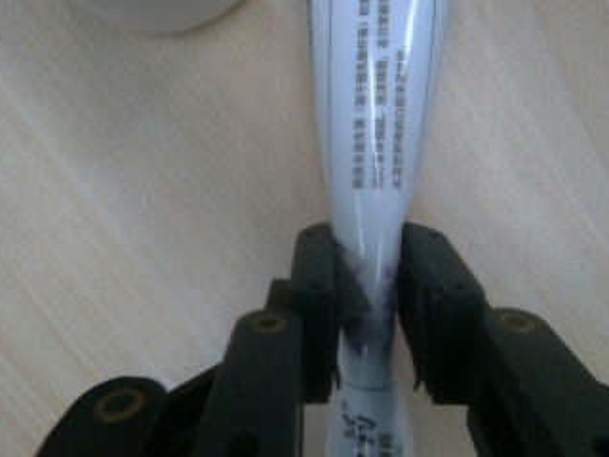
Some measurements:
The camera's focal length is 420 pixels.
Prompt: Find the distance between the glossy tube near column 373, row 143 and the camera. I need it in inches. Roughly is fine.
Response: ~3 inches

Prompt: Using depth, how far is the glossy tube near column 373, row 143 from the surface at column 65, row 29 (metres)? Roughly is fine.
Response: ~0.11 metres

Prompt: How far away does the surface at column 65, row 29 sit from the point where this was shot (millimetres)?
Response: ~126 millimetres

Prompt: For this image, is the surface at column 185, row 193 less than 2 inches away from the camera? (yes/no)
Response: no

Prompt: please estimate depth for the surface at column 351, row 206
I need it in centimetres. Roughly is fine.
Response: ~8 centimetres

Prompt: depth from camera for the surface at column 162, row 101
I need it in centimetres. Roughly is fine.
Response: ~12 centimetres

